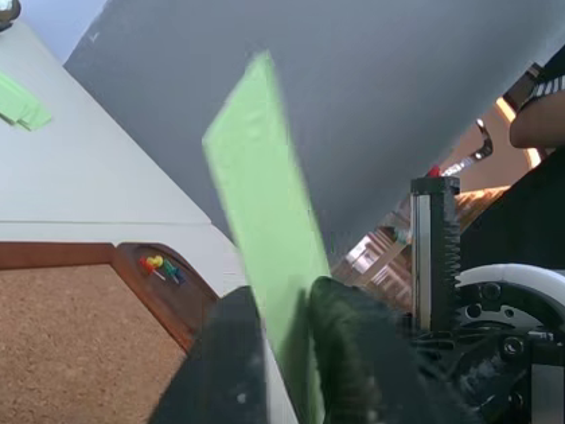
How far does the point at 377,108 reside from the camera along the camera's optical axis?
0.895 m

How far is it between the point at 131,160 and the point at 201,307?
0.277 meters

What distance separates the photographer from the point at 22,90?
0.505m

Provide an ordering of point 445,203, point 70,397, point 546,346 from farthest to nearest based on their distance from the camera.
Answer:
point 70,397 > point 445,203 > point 546,346

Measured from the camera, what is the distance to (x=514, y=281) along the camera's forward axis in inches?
6.37

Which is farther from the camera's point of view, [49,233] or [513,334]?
[49,233]

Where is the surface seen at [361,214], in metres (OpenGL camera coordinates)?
(0.136, -0.007, -0.940)

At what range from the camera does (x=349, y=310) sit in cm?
8.2

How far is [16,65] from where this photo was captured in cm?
56.3

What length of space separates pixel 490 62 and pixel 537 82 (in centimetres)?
9.3

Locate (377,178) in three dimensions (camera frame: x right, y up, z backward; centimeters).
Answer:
(16.1, 5.5, -92.5)

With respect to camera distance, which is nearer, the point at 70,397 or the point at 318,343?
the point at 318,343

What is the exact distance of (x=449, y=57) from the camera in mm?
910

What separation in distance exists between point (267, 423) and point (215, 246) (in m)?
0.527

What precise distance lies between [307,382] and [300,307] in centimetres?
1.4

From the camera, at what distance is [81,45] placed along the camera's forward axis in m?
0.871

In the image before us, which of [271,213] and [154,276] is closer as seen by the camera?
[271,213]

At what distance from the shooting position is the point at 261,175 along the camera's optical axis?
0.097m

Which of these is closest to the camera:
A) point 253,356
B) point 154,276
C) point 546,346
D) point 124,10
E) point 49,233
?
point 253,356

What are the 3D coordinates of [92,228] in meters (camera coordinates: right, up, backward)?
(-0.140, -0.012, -0.380)

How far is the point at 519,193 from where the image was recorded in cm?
86.1

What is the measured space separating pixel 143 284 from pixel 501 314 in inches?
9.38

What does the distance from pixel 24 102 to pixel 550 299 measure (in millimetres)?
478
